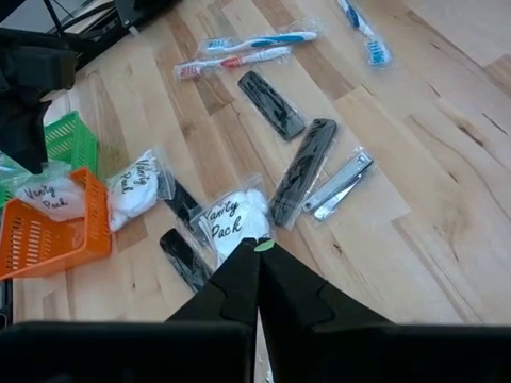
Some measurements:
the surface at (299, 142) vs the surface at (187, 73) nearer	the surface at (299, 142)
depth diff the surface at (84, 114) - the surface at (80, 191)	13.9 centimeters
deeper object, the surface at (361, 34) vs the silvery clipper at (341, 184)	the surface at (361, 34)
the surface at (186, 295) depth value	36.4 centimeters
est. distance the surface at (80, 191) to the silvery clipper at (341, 184)	31.5 centimeters
